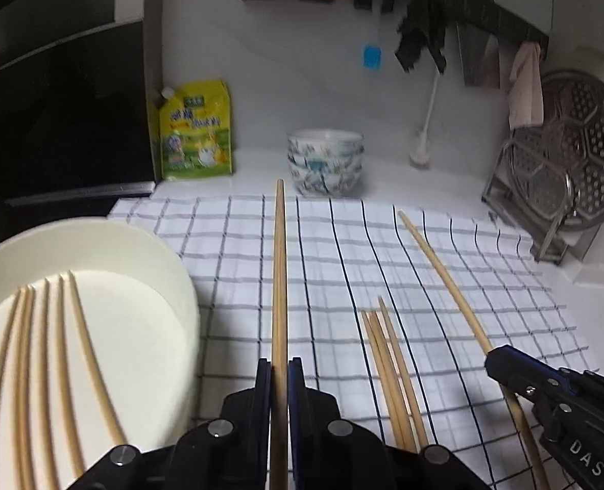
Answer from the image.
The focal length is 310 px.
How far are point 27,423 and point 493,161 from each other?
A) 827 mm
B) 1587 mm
A) 827 mm
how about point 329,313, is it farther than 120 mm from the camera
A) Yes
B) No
A) Yes
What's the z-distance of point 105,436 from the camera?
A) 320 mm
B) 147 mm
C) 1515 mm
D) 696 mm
B) 147 mm
